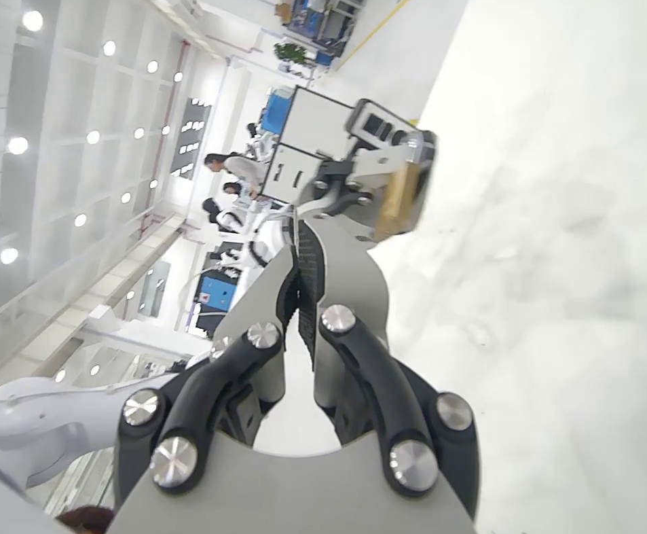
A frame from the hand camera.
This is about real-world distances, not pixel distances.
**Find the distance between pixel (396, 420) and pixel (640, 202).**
24.1 cm.

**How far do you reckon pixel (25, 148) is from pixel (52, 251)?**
153.4 cm.

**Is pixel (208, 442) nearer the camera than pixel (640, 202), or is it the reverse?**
Pixel (208, 442).

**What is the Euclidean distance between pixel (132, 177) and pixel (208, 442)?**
645.2 cm.

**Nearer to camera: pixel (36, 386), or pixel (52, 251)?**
Pixel (36, 386).

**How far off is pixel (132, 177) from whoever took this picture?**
534.2 cm.

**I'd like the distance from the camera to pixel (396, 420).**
6.8 cm.

